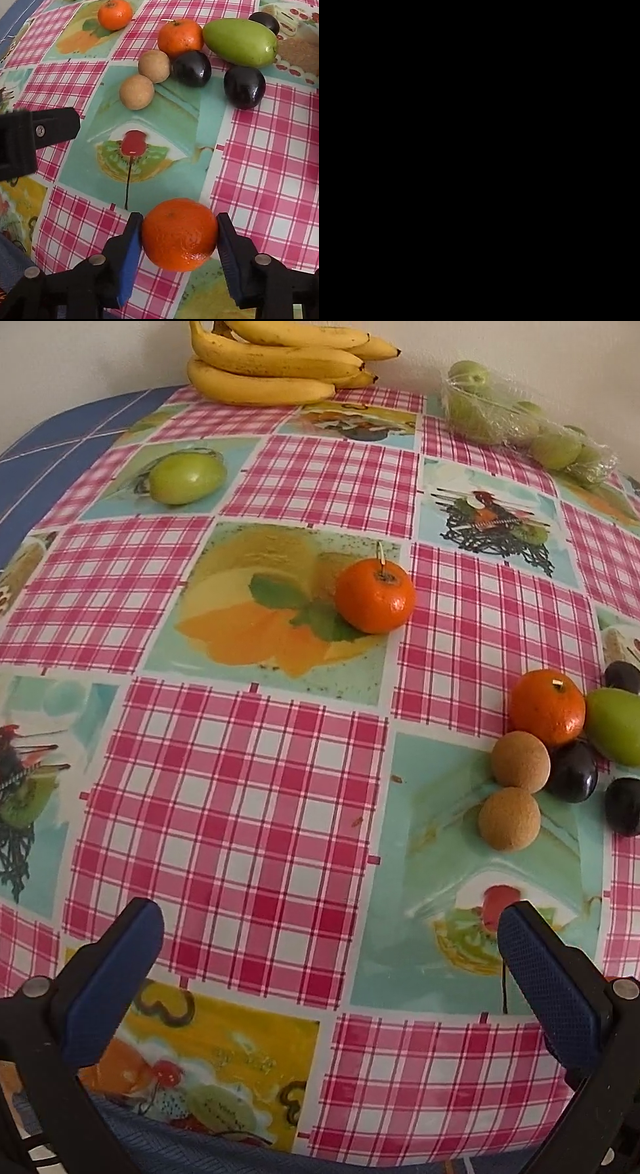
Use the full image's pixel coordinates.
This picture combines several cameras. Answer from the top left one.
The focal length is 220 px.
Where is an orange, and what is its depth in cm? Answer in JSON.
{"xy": [180, 233], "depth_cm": 9.4}
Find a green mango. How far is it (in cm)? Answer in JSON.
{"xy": [241, 42], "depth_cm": 12.6}
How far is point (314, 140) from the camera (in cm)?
12.5
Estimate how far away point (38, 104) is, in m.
0.192
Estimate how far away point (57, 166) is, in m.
0.163
